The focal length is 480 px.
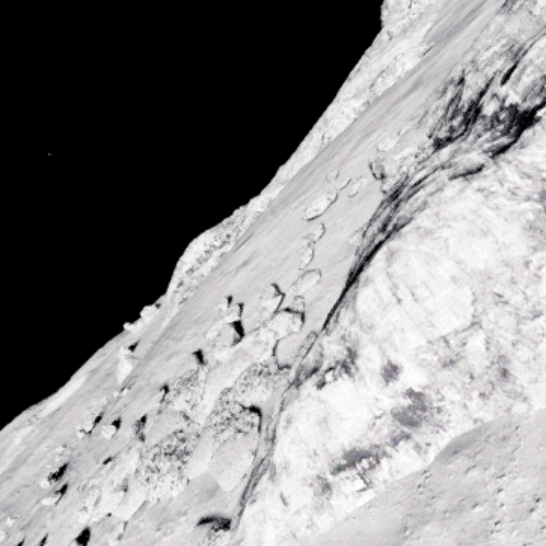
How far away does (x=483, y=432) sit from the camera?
572 centimetres

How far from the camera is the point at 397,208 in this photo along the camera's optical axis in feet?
26.0

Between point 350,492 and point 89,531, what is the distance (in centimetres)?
815

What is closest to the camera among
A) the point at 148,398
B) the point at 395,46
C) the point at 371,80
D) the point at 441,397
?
the point at 441,397

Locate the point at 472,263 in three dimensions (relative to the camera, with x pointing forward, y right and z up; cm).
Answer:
(578, 251, 12)

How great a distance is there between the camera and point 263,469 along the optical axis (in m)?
7.49

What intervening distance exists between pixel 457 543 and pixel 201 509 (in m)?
5.24

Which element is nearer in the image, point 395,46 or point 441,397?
point 441,397

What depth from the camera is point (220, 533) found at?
778cm

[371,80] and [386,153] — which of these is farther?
[371,80]

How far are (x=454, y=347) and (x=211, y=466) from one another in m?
5.53

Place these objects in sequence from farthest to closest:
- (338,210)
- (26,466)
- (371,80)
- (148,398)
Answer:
(26,466)
(371,80)
(148,398)
(338,210)

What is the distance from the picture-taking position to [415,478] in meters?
5.97

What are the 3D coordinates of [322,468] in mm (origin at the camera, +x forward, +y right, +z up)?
(6597, 713, -2720)

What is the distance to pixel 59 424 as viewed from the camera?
271ft

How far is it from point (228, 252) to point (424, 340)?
16.9m

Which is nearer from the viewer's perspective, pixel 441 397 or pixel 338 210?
pixel 441 397

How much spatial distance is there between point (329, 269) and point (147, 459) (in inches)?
233

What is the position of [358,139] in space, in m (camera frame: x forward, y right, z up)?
(16.44, 3.01, 4.56)

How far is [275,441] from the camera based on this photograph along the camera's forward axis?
742cm

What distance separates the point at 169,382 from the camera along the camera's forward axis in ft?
48.1

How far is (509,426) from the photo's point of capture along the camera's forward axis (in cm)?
552

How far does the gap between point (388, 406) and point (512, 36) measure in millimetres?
9615
